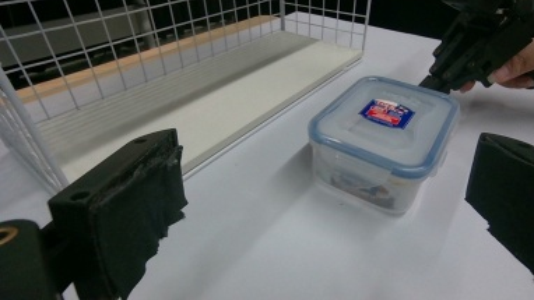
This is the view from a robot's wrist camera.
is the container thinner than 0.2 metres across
Yes.

